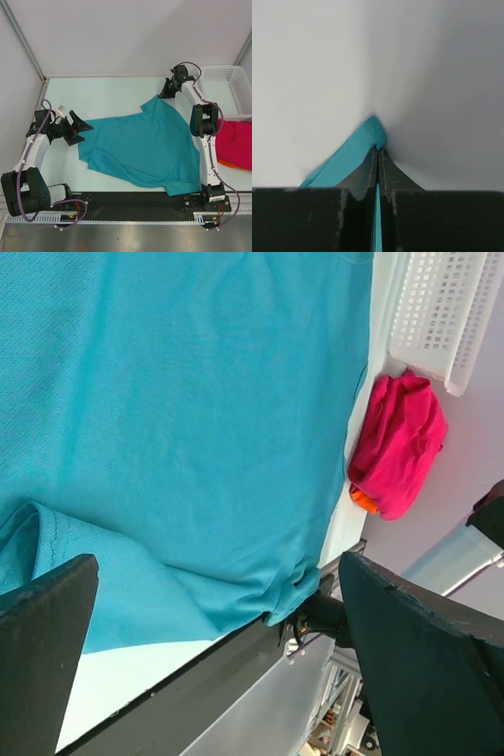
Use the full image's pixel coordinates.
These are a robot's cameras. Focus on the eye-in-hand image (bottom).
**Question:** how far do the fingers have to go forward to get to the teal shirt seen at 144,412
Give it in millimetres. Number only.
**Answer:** 148

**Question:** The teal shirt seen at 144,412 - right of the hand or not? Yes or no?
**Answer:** no

